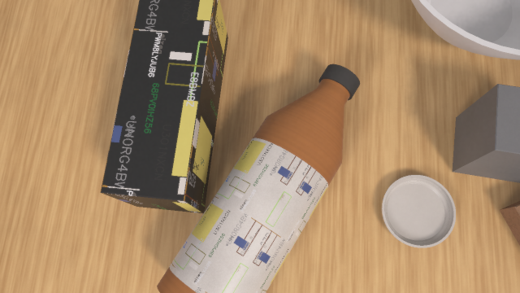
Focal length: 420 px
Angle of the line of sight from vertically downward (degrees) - 15°
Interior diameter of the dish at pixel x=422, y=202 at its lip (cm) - 5 cm
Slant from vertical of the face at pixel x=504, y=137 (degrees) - 90°
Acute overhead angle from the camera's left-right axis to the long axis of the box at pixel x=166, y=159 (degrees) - 84°
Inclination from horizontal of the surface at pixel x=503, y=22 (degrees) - 0°
